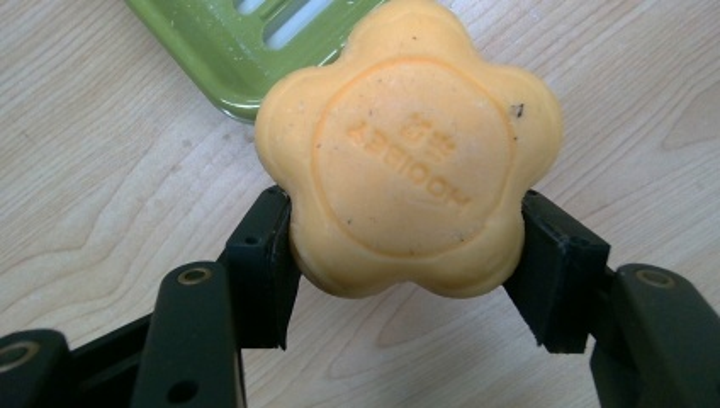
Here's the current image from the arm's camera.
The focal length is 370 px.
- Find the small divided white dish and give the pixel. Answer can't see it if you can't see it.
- can't see it
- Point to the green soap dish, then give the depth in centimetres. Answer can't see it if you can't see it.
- (247, 43), 14.4 cm
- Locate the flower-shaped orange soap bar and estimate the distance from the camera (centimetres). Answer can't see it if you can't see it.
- (408, 148), 6.8 cm
